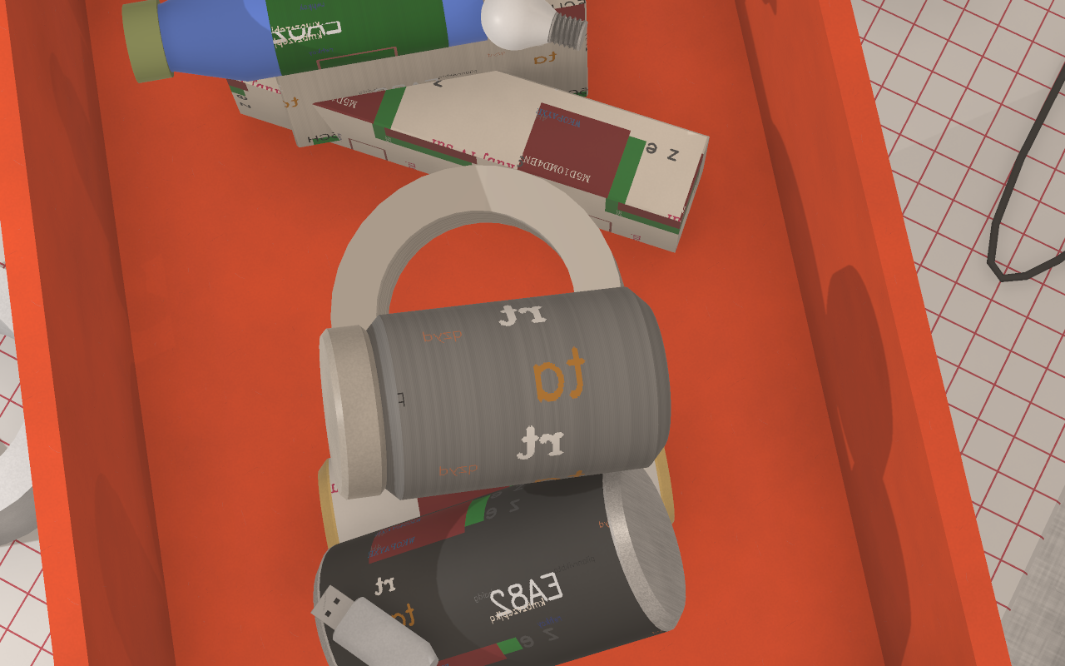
the can near x=520, y=573 distance from the jar near x=495, y=394:
75 mm
the jar near x=495, y=394 distance from lens:
670 mm
distance from the plug near x=372, y=632 to the bottle near x=287, y=34:
222 mm
depth reading for the bottle near x=287, y=34:
763 mm
nearer the camera, the plug near x=372, y=632 or the point at x=586, y=54:
the plug near x=372, y=632
range the point at x=101, y=281 to the point at x=432, y=216:
137 mm
Distance (the point at x=586, y=54, the point at x=424, y=480):
239 mm
camera-to-can near x=520, y=573 distance:
711 mm
